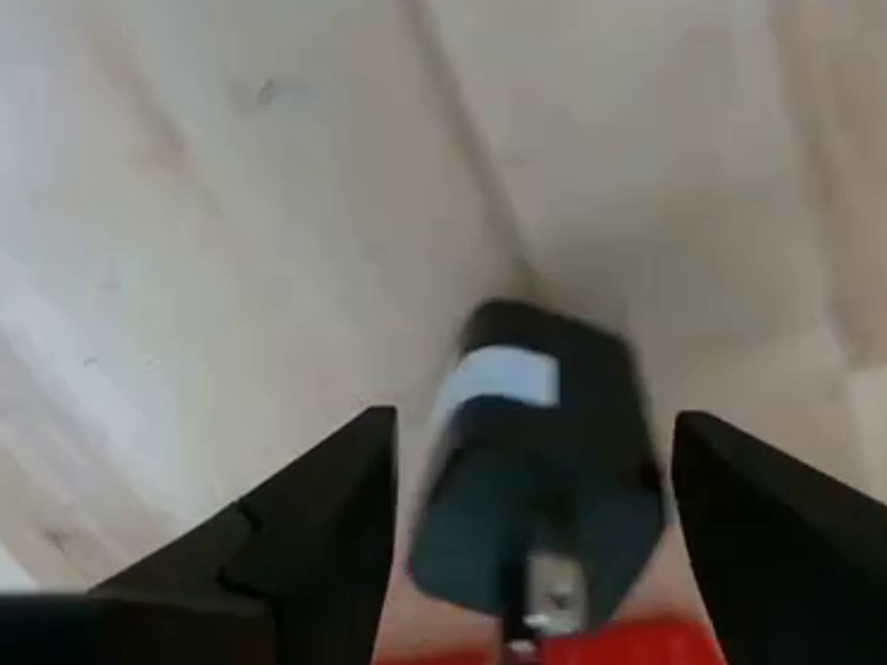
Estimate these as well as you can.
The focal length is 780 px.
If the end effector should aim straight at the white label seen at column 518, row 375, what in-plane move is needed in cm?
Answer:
left 0.3 and up 0.9
